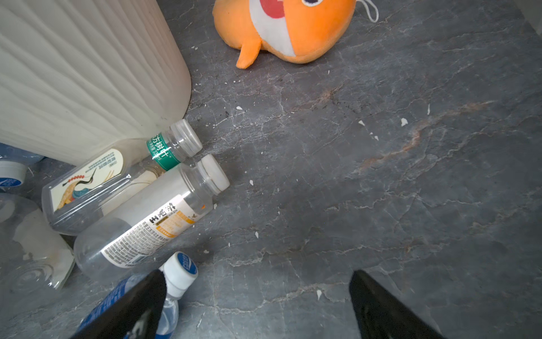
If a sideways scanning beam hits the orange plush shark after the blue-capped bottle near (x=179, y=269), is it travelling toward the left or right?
right

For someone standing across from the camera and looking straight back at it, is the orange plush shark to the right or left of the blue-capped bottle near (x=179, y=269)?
left

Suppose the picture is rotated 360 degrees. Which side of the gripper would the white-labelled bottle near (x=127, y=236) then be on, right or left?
left

